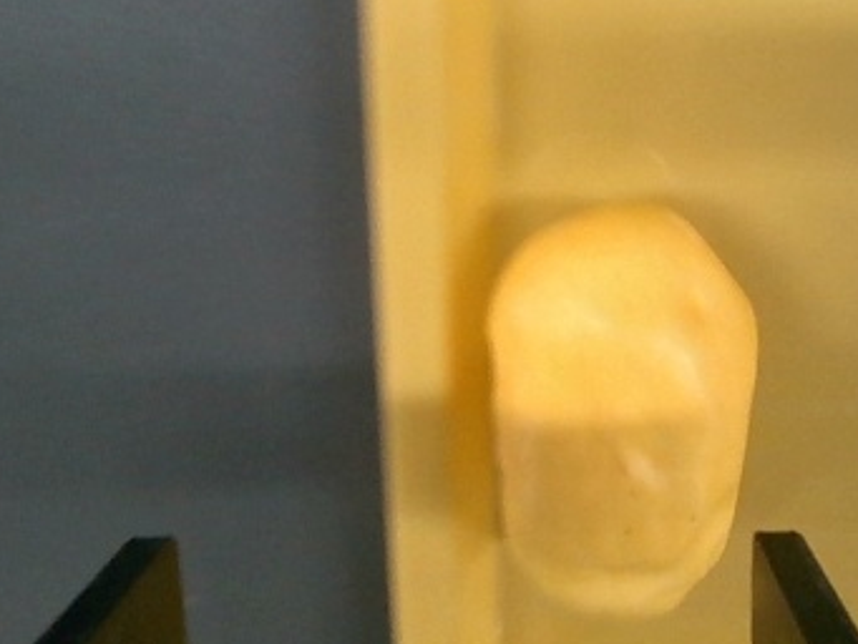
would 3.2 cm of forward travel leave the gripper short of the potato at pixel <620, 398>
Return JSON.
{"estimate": true}
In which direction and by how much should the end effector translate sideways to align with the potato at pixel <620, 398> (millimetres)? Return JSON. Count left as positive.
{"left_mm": -29}
